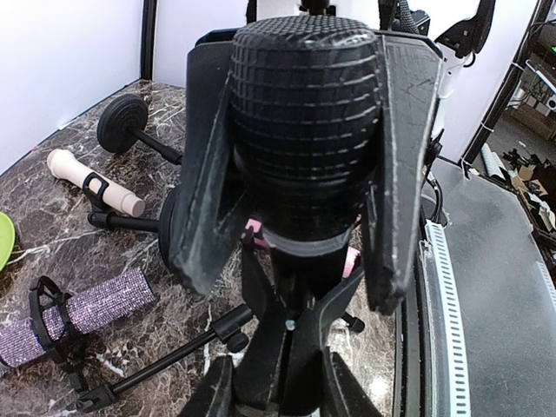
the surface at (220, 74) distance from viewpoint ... 8.2 centimetres
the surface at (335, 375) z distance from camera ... 7.3 centimetres
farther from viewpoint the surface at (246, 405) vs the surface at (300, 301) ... the surface at (300, 301)
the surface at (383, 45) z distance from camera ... 7.9 centimetres
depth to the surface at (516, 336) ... 36.4 centimetres
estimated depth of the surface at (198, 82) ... 8.3 centimetres
